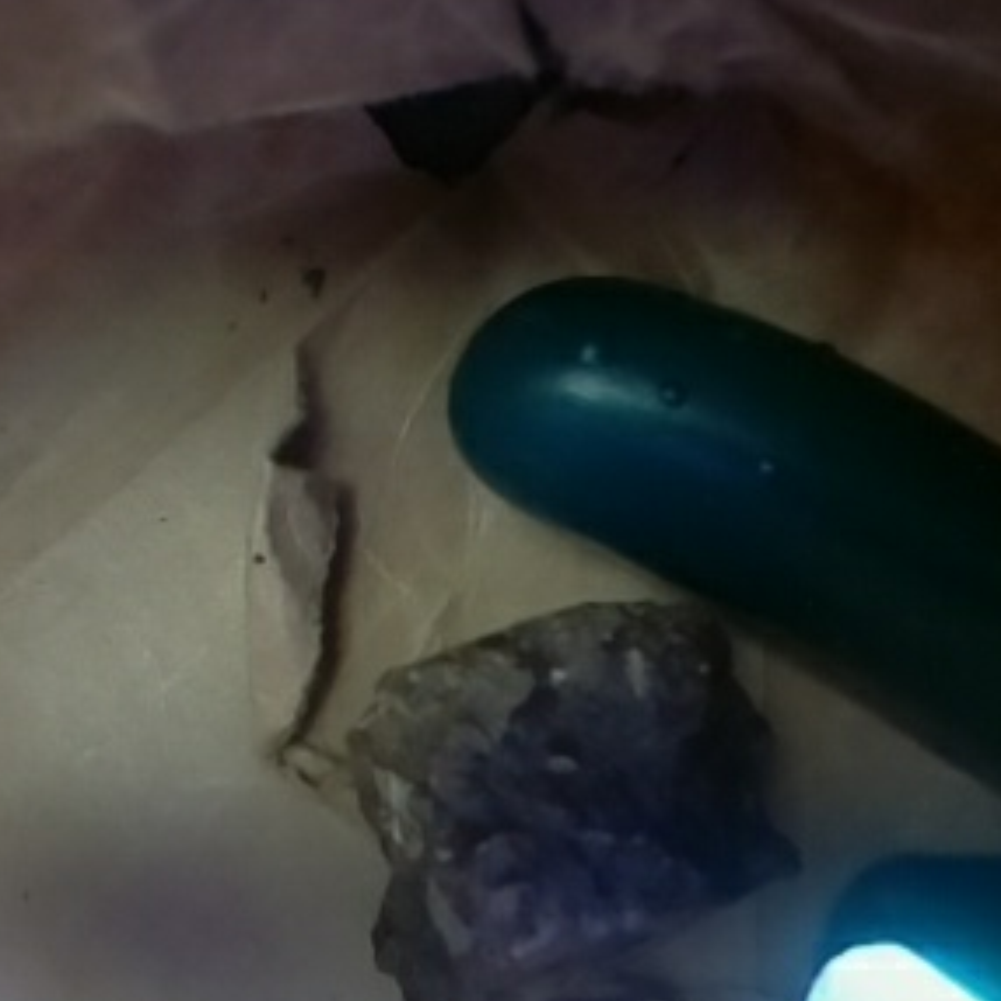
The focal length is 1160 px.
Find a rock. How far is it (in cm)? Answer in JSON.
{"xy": [558, 775], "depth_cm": 8.5}
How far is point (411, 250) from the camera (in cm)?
11.1
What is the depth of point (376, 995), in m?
0.107
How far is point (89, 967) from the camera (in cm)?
10.9
